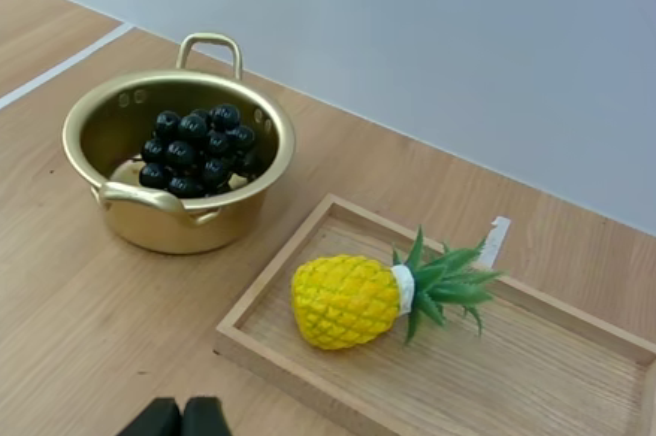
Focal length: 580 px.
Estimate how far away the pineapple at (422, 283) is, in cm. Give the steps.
Physical size: about 13.2 cm
Edge pixels: (292, 300), (501, 274)
Size in the image = sqrt((501 - 292)^2 + (300 - 274)^2) = 211 px
Depth = focal length * physical size / size in the image = 580 * 13.2 / 211 = 36.3 cm
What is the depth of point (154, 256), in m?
0.43
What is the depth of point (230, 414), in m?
0.35
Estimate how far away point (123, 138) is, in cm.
48.1
